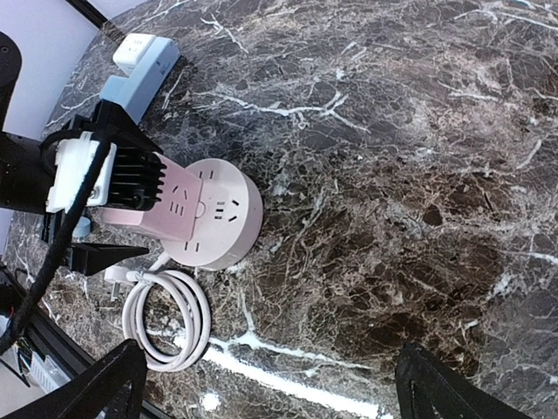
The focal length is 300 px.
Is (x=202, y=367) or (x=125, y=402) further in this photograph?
(x=202, y=367)

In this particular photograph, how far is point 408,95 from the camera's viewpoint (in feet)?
0.80

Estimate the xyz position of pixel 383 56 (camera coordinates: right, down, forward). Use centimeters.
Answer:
(11.6, -15.9, 26.6)

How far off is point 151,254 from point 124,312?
0.07 metres

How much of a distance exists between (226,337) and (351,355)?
0.11 meters

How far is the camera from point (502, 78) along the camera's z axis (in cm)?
20.9

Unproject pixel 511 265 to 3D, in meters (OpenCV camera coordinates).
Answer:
(0.180, 0.041, 0.171)

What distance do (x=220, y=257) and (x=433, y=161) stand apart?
19.2 cm

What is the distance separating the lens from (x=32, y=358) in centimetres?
35.3

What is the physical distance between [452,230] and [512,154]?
90 millimetres

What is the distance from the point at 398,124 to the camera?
240 mm

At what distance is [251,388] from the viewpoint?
0.728 ft

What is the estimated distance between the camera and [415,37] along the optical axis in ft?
0.84

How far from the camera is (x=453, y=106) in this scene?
0.22 m

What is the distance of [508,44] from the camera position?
21.2 cm

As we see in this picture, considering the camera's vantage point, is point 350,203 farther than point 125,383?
Yes

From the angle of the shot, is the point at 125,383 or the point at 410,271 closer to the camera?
the point at 125,383
